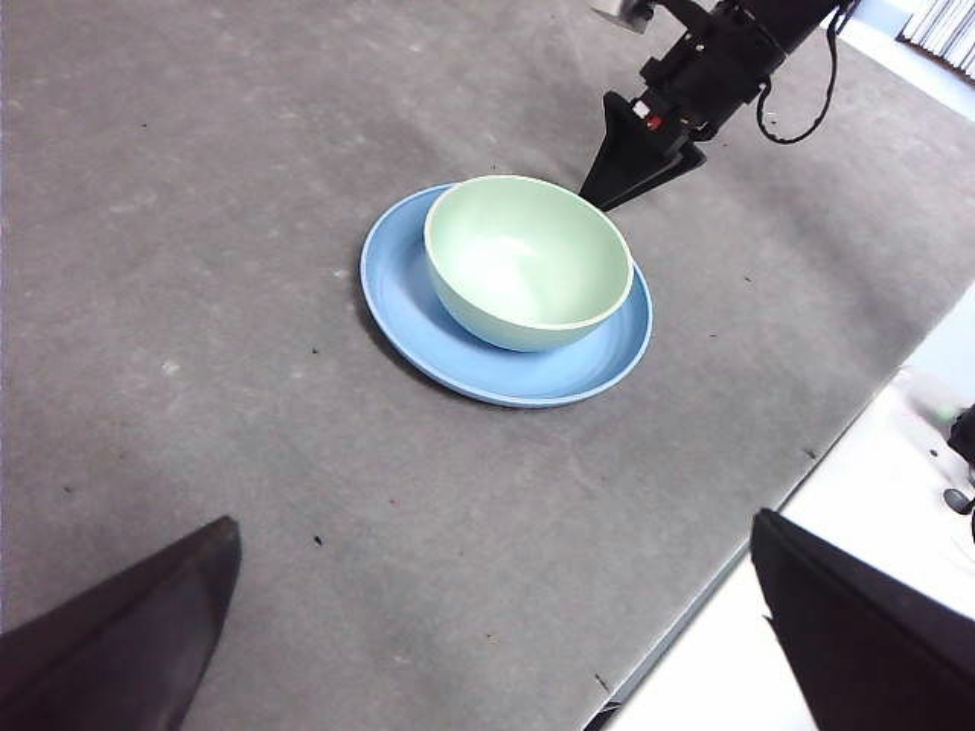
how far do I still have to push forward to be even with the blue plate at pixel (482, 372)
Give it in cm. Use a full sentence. For the fingertips to be even with the blue plate at pixel (482, 372), the arm must advance 30.2 cm.
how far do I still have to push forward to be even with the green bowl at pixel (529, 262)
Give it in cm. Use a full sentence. For the fingertips to be even with the green bowl at pixel (529, 262), the arm must advance 39.8 cm.
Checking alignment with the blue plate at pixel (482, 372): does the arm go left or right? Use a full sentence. To bring the tool in line with the blue plate at pixel (482, 372), nudge it left.
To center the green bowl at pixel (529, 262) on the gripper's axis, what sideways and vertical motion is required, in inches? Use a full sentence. The in-plane displacement from the gripper axis to the green bowl at pixel (529, 262) amounts to 0.8 in to the right and 1.4 in down.
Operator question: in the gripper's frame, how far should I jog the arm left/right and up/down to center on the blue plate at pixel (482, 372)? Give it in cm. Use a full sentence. The in-plane displacement from the gripper axis to the blue plate at pixel (482, 372) amounts to 1.2 cm to the left and 8.5 cm down.
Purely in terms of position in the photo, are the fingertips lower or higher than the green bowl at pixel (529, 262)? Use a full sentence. In the photo, the fingertips appear lower than the green bowl at pixel (529, 262).
